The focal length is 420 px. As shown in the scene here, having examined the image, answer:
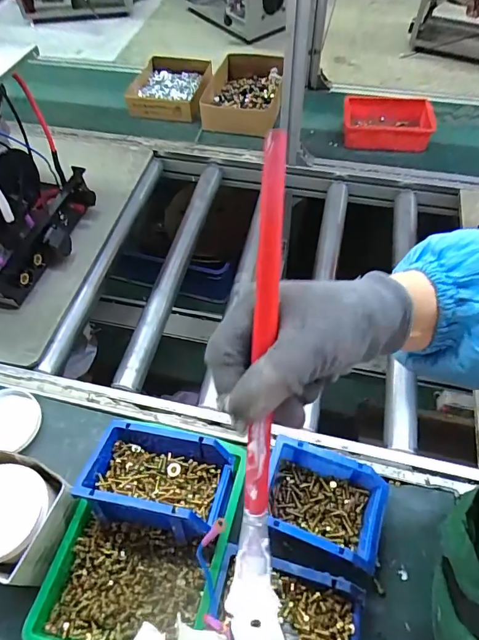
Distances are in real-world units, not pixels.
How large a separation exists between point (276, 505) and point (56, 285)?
0.547 m

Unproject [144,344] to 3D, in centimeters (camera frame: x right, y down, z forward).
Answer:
(-16.4, 4.2, 72.6)

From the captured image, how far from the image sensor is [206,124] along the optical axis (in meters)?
0.977

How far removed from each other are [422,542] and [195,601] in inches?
11.15

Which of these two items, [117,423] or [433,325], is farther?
[117,423]

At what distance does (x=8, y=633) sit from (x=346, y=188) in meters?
0.935

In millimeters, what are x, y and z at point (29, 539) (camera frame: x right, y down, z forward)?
(-220, 230, 441)

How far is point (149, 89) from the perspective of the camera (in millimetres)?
1035

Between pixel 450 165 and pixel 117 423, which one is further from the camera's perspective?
pixel 450 165

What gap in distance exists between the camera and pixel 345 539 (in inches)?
20.17

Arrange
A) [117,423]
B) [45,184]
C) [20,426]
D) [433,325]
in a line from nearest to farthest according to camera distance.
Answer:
[433,325], [117,423], [20,426], [45,184]

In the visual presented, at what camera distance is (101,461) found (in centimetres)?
50.6

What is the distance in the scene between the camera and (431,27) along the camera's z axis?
1.180 m

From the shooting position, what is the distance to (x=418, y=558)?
1.679ft

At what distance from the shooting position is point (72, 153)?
0.946 meters

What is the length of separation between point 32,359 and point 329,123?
855 millimetres

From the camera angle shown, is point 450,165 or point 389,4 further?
point 389,4

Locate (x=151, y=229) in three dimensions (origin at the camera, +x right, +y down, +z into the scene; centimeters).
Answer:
(-33.7, -34.6, 161.0)

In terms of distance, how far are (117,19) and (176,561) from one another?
4.447ft

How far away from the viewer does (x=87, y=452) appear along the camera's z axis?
59.0cm

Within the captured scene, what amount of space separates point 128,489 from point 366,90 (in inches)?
42.60

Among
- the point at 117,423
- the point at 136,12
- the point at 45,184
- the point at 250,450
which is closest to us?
the point at 250,450

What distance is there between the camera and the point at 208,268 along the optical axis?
143.5 centimetres
